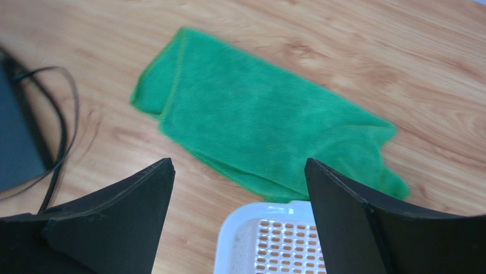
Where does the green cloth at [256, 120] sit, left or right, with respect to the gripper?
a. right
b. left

a.

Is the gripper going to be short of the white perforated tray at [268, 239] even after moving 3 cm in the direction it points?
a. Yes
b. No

b.

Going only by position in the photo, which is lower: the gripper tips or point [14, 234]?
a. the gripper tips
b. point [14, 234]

b.

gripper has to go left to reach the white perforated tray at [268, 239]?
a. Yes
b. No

b.

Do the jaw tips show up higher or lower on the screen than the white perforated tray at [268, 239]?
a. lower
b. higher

b.

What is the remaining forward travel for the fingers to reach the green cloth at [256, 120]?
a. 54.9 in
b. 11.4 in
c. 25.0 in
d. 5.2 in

d.

